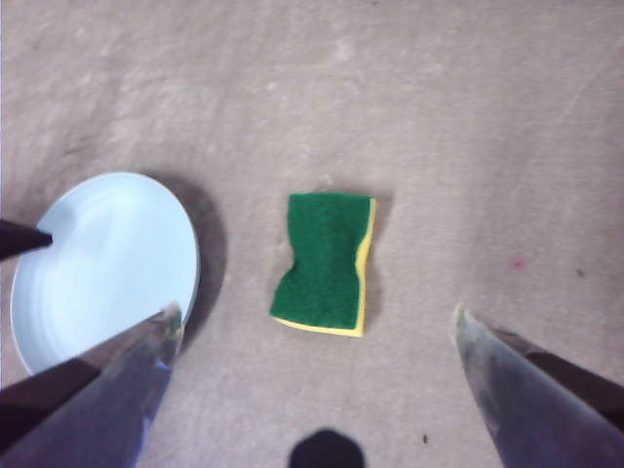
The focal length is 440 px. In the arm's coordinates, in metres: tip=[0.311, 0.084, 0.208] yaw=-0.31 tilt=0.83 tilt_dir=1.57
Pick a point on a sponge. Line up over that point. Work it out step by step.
Sponge: at (327, 259)
Spot straight below the gripper: (403, 378)
Error right in the picture ≈ -0.044 m
Error up in the picture ≈ 0.078 m
Picture right, in the arm's axes = (cos(yaw), sin(yaw)) = (cos(-0.31), sin(-0.31)) = (0.952, -0.305)
Picture up, in the arm's axes = (-sin(yaw), cos(yaw)) = (0.305, 0.952)
Move = error right × picture right + error up × picture up = -0.044 × (0.952, -0.305) + 0.078 × (0.305, 0.952) = (-0.018, 0.088) m
Goal = tip + move = (0.311, 0.084) + (-0.018, 0.088) = (0.293, 0.172) m
Distance to move = √((-0.018)² + 0.088²) = 0.090 m
Lined up before the move (within 0.02 m)? 0.090 ≥ 0.02, so no
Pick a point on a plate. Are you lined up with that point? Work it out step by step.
Plate: at (102, 268)
Spot straight below the gripper: (403, 378)
Error right in the picture ≈ -0.275 m
Error up in the picture ≈ 0.103 m
Picture right, in the arm's axes = (cos(yaw), sin(yaw)) = (cos(-0.31), sin(-0.31)) = (0.952, -0.305)
Picture up, in the arm's axes = (-sin(yaw), cos(yaw)) = (0.305, 0.952)
Move = error right × picture right + error up × picture up = -0.275 × (0.952, -0.305) + 0.103 × (0.305, 0.952) = (-0.230, 0.182) m
Goal = tip + move = (0.311, 0.084) + (-0.230, 0.182) = (0.081, 0.266) m
Distance to move = √((-0.230)² + 0.182²) = 0.293 m
Lined up (within 0.02 m)? 0.293 ≥ 0.02, so no
